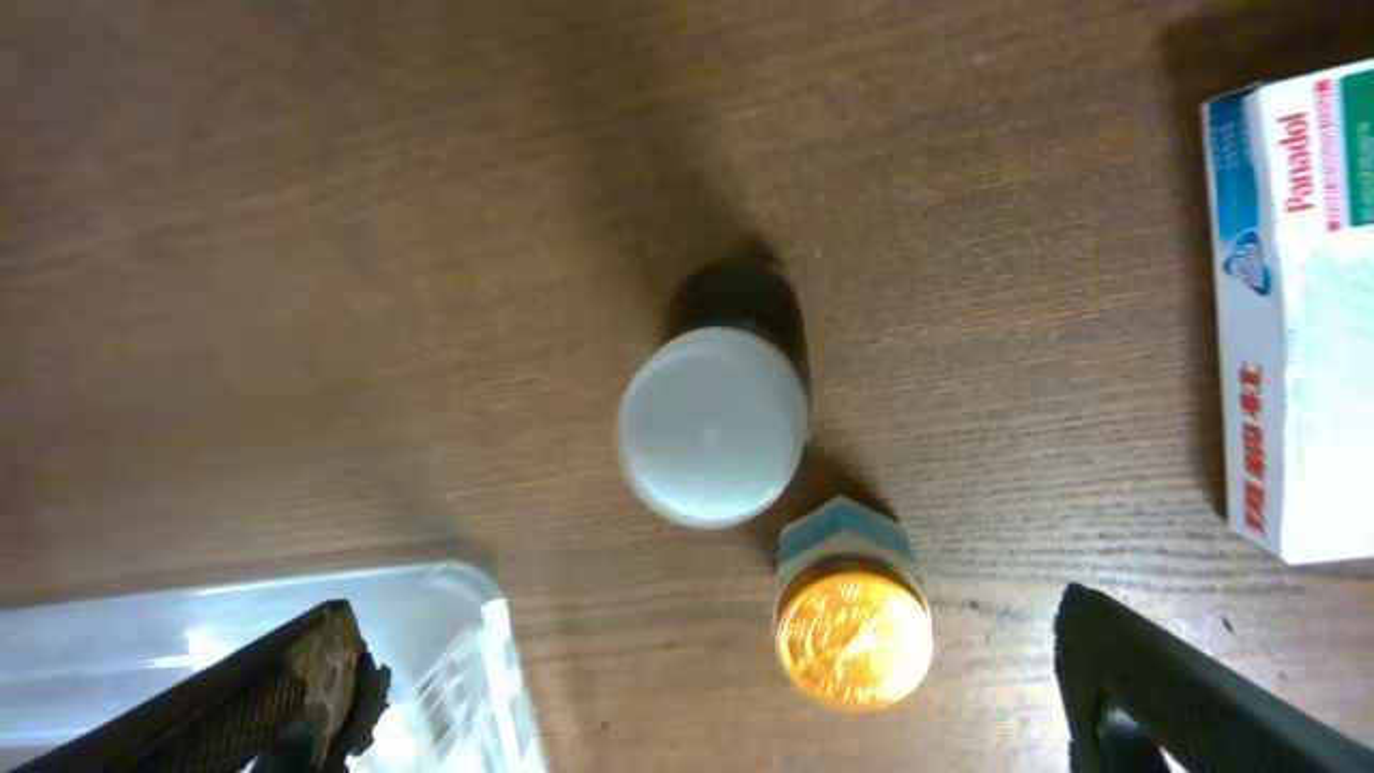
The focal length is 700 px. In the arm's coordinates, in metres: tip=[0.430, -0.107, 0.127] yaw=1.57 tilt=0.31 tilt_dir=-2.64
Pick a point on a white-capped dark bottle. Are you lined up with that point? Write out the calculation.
White-capped dark bottle: pixel (715, 421)
Where the gripper would land: (745, 426)
Gap right in the image: about 0.002 m
Gap up in the image: about 0.025 m
Image right, in the arm's axes = (cos(yaw), sin(yaw)) = (cos(1.57), sin(1.57)) = (0.001, 1.000)
Image up, in the arm's axes = (-sin(yaw), cos(yaw)) = (-1.000, 0.001)
Move = gap right * image right + gap up * image up = 0.002 * (0.001, 1.000) + 0.025 * (-1.000, 0.001) = (-0.025, 0.002) m
Goal = tip + move = (0.430, -0.107) + (-0.025, 0.002) = (0.405, -0.105) m
Length of the move = sqrt((-0.025)^2 + 0.002^2) = 0.025 m
Lined up (within 0.02 m)? 0.025 >= 0.02, so no
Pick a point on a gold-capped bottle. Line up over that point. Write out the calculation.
Gold-capped bottle: pixel (853, 623)
Where the gripper would land: (745, 426)
Gap right in the image: about 0.031 m
Gap up in the image: about -0.040 m
Image right, in the arm's axes = (cos(yaw), sin(yaw)) = (cos(1.57), sin(1.57)) = (0.001, 1.000)
Image up, in the arm's axes = (-sin(yaw), cos(yaw)) = (-1.000, 0.001)
Move = gap right * image right + gap up * image up = 0.031 * (0.001, 1.000) + (-0.040) * (-1.000, 0.001) = (0.040, 0.031) m
Goal = tip + move = (0.430, -0.107) + (0.040, 0.031) = (0.470, -0.076) m
Length of the move = sqrt(0.040^2 + 0.031^2) = 0.051 m
Already lined up (within 0.02 m)? 0.051 >= 0.02, so no
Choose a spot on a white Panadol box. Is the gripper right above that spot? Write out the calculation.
White Panadol box: pixel (1295, 301)
Where the gripper would land: (745, 426)
Gap right in the image: about 0.135 m
Gap up in the image: about 0.043 m
Image right, in the arm's axes = (cos(yaw), sin(yaw)) = (cos(1.57), sin(1.57)) = (0.001, 1.000)
Image up, in the arm's axes = (-sin(yaw), cos(yaw)) = (-1.000, 0.001)
Move = gap right * image right + gap up * image up = 0.135 * (0.001, 1.000) + 0.043 * (-1.000, 0.001) = (-0.043, 0.135) m
Goal = tip + move = (0.430, -0.107) + (-0.043, 0.135) = (0.387, 0.028) m
Length of the move = sqrt((-0.043)^2 + 0.135^2) = 0.142 m
Lined up (within 0.02 m)? 0.142 >= 0.02, so no
